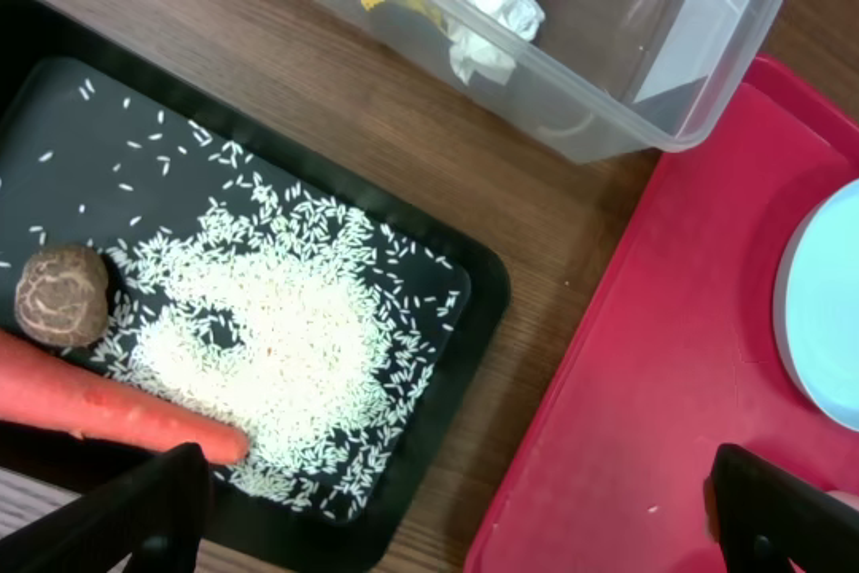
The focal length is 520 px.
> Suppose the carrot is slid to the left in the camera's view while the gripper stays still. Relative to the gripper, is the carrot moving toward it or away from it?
away from it
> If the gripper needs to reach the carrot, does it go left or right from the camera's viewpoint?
left
